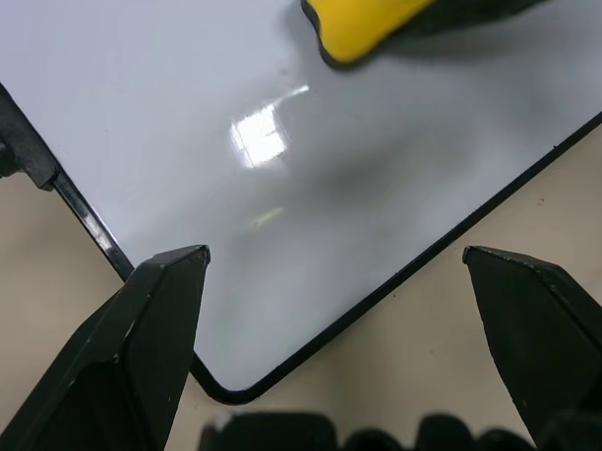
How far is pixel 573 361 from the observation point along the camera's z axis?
65 mm

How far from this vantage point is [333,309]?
5.22 inches

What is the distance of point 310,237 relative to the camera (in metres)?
0.13

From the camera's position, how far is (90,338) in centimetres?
6.2

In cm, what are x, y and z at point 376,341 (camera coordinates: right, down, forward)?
(2.6, 4.0, 13.4)

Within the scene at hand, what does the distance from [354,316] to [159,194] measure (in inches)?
3.00

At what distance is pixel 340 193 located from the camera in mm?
138

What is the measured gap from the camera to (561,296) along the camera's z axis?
0.07 metres

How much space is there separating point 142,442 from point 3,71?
4.37 inches

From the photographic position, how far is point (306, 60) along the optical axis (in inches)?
5.48

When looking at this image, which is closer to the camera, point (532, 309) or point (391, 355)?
point (532, 309)

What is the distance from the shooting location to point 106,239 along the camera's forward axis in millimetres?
118

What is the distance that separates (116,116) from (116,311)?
0.08 m

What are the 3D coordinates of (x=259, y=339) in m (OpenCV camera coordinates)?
(-0.013, 0.037, 0.125)

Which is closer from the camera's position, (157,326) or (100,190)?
(157,326)

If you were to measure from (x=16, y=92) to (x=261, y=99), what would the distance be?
7.2 centimetres

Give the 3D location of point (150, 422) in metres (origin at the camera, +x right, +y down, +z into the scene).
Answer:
(-0.026, 0.034, 0.066)

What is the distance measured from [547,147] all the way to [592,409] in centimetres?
13.3

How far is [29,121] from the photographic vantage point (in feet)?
0.38

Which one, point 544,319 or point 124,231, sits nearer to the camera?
point 544,319

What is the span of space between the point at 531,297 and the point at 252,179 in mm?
88
